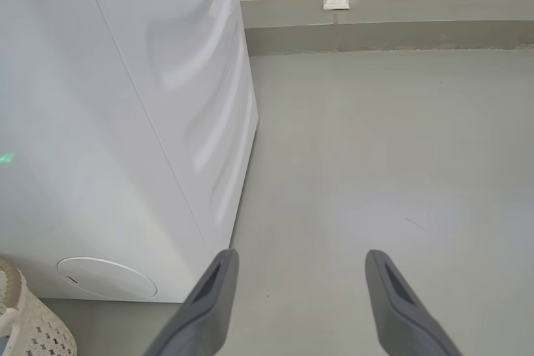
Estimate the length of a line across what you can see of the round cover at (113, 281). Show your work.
Physical size ≈ 10.5 cm
Edge pixels: (56, 266), (155, 293)
Apparent size = √((155 - 56)² + (293 - 266)²) = 103 px
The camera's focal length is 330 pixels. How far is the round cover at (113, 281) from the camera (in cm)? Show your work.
Distance from the camera = focal length · physical size / apparent size = 330 · 10.5 / 103 = 33.6 cm
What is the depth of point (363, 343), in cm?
36.4
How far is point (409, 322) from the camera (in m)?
0.078
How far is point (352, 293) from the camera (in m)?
0.405
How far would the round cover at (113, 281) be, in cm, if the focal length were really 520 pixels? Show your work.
Distance from the camera = focal length · physical size / apparent size = 520 · 10.5 / 103 = 53.0 cm
